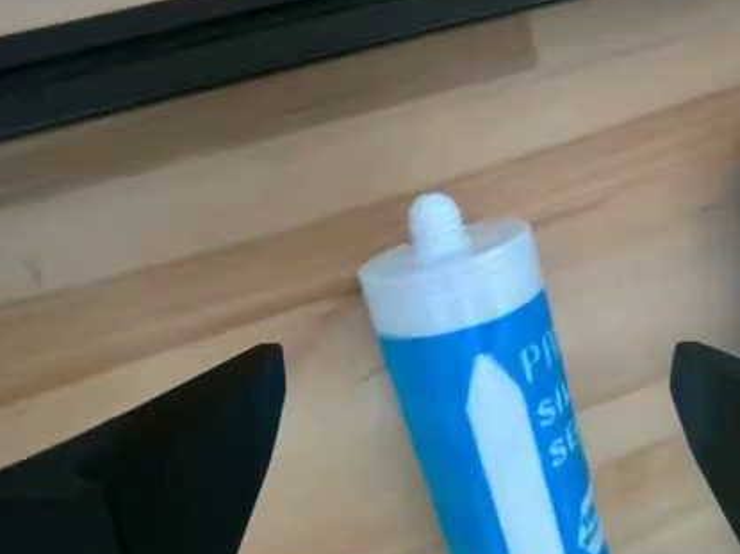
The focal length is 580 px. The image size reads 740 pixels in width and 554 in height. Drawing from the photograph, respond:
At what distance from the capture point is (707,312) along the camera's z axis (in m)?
0.191

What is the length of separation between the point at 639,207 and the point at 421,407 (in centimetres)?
10.0

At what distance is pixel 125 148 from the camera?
0.516ft

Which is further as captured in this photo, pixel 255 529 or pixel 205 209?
pixel 255 529

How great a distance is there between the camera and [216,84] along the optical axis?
15.0 centimetres

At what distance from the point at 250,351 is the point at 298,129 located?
0.261ft

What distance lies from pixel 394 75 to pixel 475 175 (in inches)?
1.46

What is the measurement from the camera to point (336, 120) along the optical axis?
0.163 metres

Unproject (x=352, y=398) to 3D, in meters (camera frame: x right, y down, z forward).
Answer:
(-0.005, 0.037, 0.179)

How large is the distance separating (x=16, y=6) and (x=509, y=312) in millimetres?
131

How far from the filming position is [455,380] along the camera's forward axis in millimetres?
135

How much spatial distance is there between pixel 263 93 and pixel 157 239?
49 mm

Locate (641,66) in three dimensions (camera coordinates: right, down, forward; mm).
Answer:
(85, -66, 171)

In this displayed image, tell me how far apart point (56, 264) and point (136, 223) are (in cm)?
2.3

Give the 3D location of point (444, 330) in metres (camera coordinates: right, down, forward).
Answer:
(0.017, 0.012, 0.132)

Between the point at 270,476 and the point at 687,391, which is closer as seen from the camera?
the point at 687,391

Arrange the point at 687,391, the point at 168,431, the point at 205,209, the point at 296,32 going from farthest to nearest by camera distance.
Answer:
the point at 205,209 > the point at 296,32 > the point at 687,391 > the point at 168,431

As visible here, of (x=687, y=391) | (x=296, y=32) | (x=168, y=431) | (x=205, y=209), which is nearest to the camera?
(x=168, y=431)

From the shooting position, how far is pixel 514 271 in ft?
0.440

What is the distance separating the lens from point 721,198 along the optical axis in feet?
0.601

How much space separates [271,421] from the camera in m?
0.103

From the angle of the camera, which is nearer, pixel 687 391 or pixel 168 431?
pixel 168 431

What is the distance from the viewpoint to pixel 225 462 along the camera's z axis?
0.278 feet
